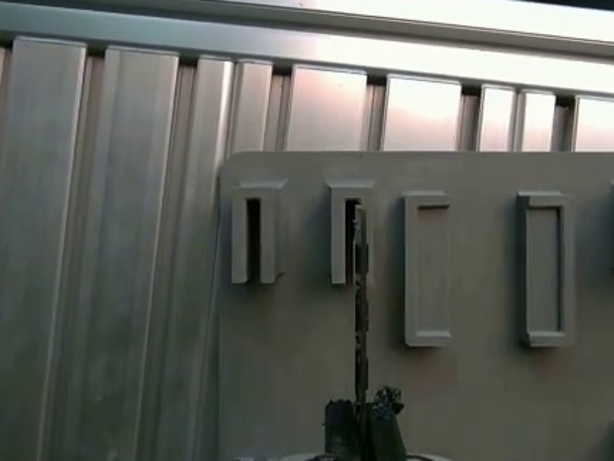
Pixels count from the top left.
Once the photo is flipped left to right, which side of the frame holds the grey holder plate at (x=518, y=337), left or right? Left
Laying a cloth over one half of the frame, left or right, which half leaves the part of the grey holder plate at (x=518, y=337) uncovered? Left
